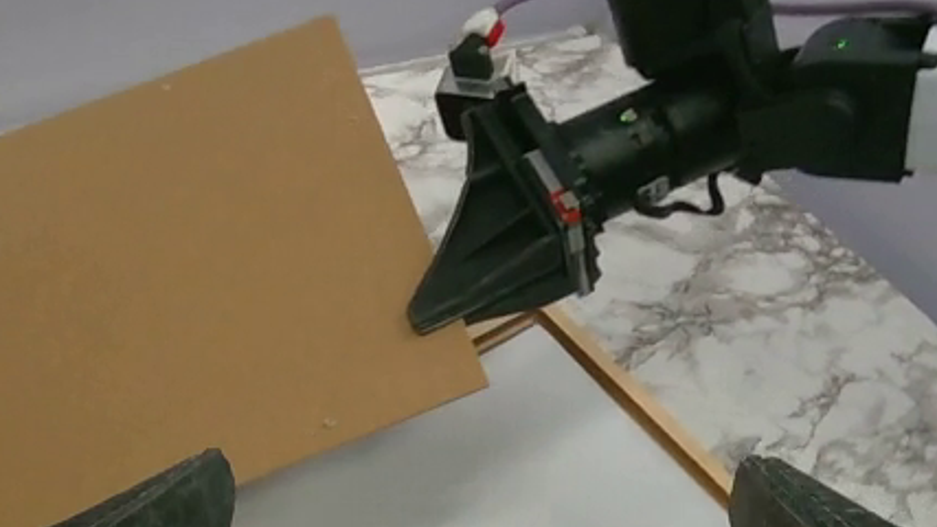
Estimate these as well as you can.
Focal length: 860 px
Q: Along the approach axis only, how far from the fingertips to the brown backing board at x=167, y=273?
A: Still 22.3 cm.
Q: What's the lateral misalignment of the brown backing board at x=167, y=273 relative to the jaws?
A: Should be 16.5 cm left.
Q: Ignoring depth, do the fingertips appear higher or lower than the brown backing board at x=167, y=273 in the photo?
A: In the photo, the fingertips appear lower than the brown backing board at x=167, y=273.
